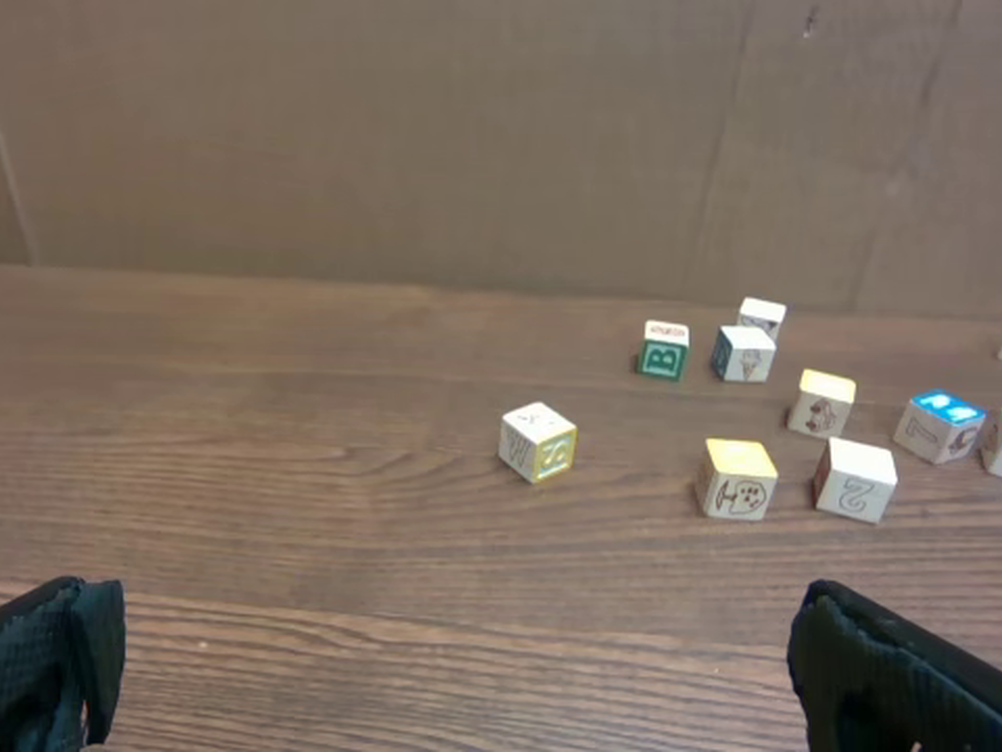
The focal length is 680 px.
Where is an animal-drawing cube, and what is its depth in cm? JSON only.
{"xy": [735, 477], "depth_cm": 34.8}
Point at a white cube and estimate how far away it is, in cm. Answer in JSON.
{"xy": [537, 448], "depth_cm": 37.0}
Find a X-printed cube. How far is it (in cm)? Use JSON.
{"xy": [940, 425], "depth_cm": 39.8}
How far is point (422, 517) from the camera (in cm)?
35.7
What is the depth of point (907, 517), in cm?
36.4
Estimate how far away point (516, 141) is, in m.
0.568
